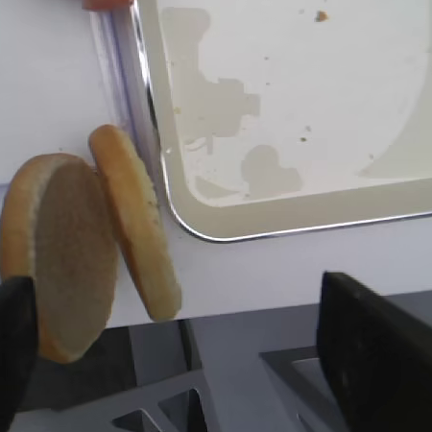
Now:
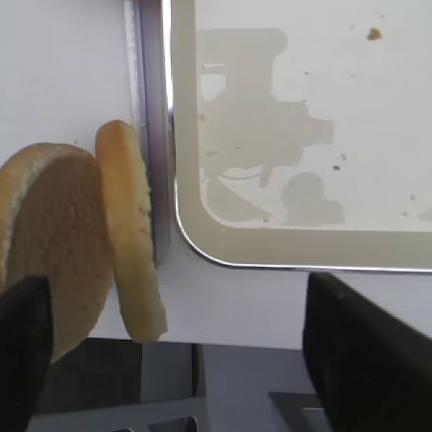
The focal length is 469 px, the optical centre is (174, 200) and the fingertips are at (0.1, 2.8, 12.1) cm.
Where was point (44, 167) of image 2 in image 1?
[50, 178]
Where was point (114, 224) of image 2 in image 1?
[129, 220]
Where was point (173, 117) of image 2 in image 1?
[154, 113]
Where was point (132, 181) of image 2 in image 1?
[137, 180]
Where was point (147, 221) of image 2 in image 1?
[157, 213]
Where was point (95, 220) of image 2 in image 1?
[93, 219]
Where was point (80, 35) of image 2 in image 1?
[51, 48]
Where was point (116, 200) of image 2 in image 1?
[126, 198]
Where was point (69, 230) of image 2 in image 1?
[75, 232]
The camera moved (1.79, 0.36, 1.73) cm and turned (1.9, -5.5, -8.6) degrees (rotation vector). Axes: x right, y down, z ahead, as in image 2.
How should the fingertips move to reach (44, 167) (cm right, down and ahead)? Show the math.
Same point in image 1: (50, 178)
Lens distortion: small
With the camera's turn undone = (50, 178) rotated by (-1.9, 5.5, 8.6) degrees = (101, 179)
Parallax in x = 101 - 44 = 57 px
Pixels from centre = 101 - 174 = -73 px
Depth = (focal length * move right - pixels from centre * move ahead) / parallax = (469 * 1.79 - (-73) * 1.73) / 57 = (839.51 - (-126.29)) / 57 = 965.8 / 57 = 16.9 cm
Right of the camera = (x - centre x) * depth / focal length = (44 - 174) * 16.9 / 469 = -4.7 cm
Down from the camera = (y - centre y) * depth / focal length = (167 - 200) * 16.9 / 469 = -1.2 cm
From the fingertips = (right, down, depth) - fingertips = (-4.7, -1.2, 16.9) - (0.1, 2.8, 12.1) = (-4.8, -4.0, 4.8) cm
Is that point where the fingertips would close? no
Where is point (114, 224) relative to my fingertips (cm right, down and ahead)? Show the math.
Same point in image 1: (129, 220)
Lens distortion: small
With the camera's turn undone = (129, 220) rotated by (-1.9, 5.5, 8.6) degrees = (170, 232)
Parallax in x = 170 - 114 = 56 px
Pixels from centre = 170 - 174 = -4 px
Depth = (focal length * move right - pixels from centre * move ahead) / parallax = (469 * 1.79 - (-4) * 1.73) / 56 = (839.51 - (-6.92)) / 56 = 846.43 / 56 = 15.1 cm
Right of the camera = (x - centre x) * depth / focal length = (114 - 174) * 15.1 / 469 = -1.9 cm
Down from the camera = (y - centre y) * depth / focal length = (224 - 200) * 15.1 / 469 = 0.8 cm
From the fingertips = (right, down, depth) - fingertips = (-1.9, 0.8, 15.1) - (0.1, 2.8, 12.1) = (-2.0, -2.0, 3.0) cm
Is that point where the fingertips would close? no
